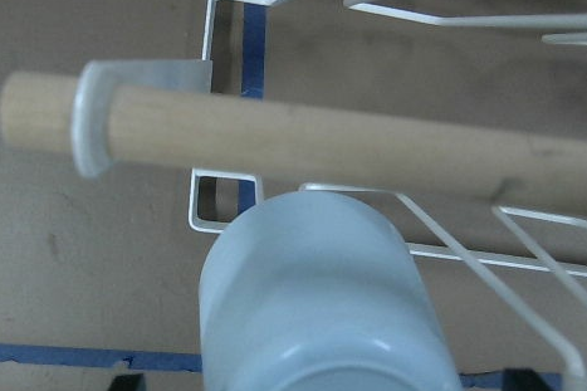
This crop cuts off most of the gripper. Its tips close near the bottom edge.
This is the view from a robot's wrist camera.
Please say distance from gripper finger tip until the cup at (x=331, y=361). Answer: 46 mm
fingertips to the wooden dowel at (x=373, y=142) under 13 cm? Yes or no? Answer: Yes
